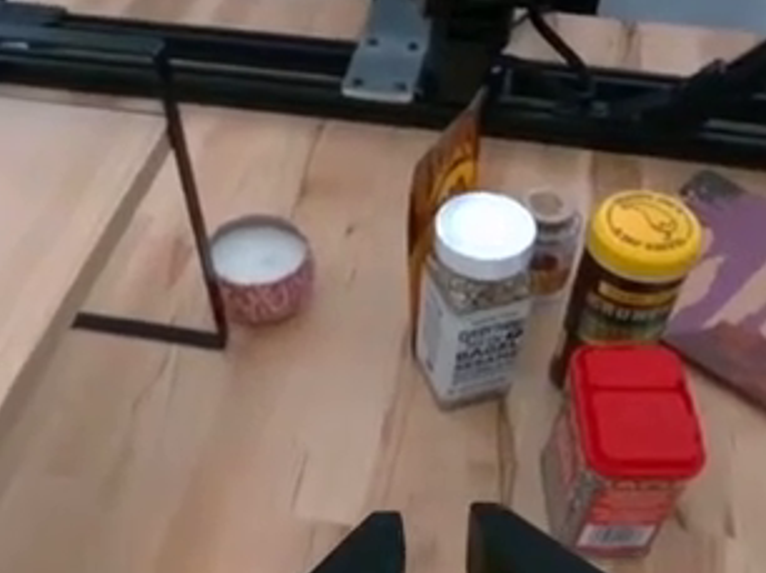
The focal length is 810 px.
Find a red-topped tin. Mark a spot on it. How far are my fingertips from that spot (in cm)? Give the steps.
Where the fingertips would meet: pixel (442, 550), depth ≈ 11.0 cm
Red-topped tin: pixel (624, 451), depth ≈ 31.7 cm
Ahead = object depth - fingertip depth = 31.7 - 11.0 = 20.7 cm
Right of the fingertips ≈ 9.1 cm
Down from the fingertips ≈ -0.2 cm
Distance = √(ahead² + right² + down²) = √(20.7² + 9.1² + (-0.2)²) = 22.6 cm
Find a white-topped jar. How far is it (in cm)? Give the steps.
Position in the image: (474, 286)
Edges: (421, 292), (530, 309)
Apparent size = √((530 - 421)² + (309 - 292)²) = 110 px
Physical size ≈ 5.2 cm
Distance = focal length × physical size / apparent size = 810 × 5.2 / 110 = 38.3 cm
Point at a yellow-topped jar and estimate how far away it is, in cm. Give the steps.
Position in the image: (647, 233)
Edges: (573, 280), (672, 306)
Apparent size = √((672 - 573)² + (306 - 280)²) = 102 px
Physical size ≈ 4.6 cm
Distance = focal length × physical size / apparent size = 810 × 4.6 / 102 = 36.5 cm
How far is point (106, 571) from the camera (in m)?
0.38
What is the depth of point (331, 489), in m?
0.40
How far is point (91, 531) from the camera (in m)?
0.39
